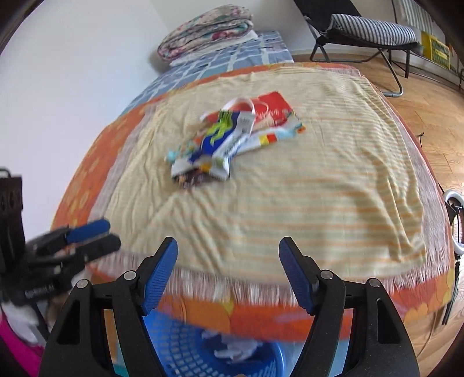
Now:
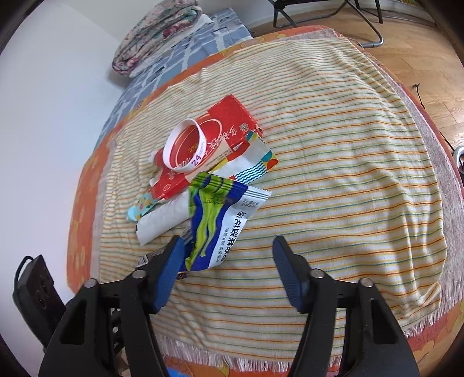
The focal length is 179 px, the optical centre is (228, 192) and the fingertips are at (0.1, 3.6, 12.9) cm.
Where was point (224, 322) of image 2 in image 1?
[245, 241]
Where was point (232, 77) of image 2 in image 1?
[276, 83]
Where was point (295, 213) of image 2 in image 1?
[312, 164]
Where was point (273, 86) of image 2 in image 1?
[307, 96]
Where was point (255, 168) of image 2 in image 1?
[288, 132]
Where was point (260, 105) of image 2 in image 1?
[295, 104]
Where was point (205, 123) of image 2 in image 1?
[256, 104]
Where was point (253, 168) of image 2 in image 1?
[287, 132]
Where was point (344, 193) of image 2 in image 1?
[347, 161]
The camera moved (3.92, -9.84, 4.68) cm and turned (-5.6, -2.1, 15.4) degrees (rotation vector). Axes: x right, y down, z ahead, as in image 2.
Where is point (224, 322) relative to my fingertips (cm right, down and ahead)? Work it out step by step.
In image 1: (245, 241)
Lens distortion: too large to triangulate
Depth ≈ 13.8 cm
Right of the camera ≈ -0.4 cm
Down from the camera ≈ 12.4 cm
Offset = (right, down, depth) − fingertips = (-0.4, 12.4, 13.8) − (0.1, 3.6, 12.9) = (-0.5, 8.8, 0.9) cm
Would closing now pinch that exact spot? no
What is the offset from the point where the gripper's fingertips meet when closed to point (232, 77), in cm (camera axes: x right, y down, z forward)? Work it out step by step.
In image 1: (276, 83)
Lens distortion: too large to triangulate
Depth ≈ 25.9 cm
Right of the camera ≈ 0.6 cm
Down from the camera ≈ -19.7 cm
Offset = (right, down, depth) − fingertips = (0.6, -19.7, 25.9) − (0.1, 3.6, 12.9) = (0.5, -23.3, 13.0) cm
Would closing now pinch that exact spot? no
